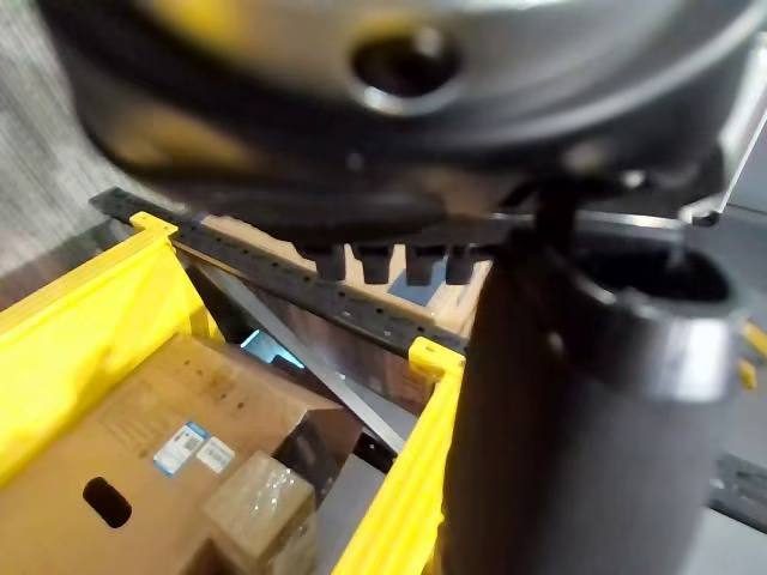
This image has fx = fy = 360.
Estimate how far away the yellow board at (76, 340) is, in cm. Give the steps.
Physical span ≈ 15.9 cm
Edge pixels: (42, 290), (109, 389)
Apparent span = √((109 - 42)² + (389 - 290)²) = 120 px
Distance from the camera = focal length · physical span / apparent span = 360 · 15.9 / 120 = 47.7 cm
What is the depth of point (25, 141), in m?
0.54
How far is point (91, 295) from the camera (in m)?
0.43
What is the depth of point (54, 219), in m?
0.61
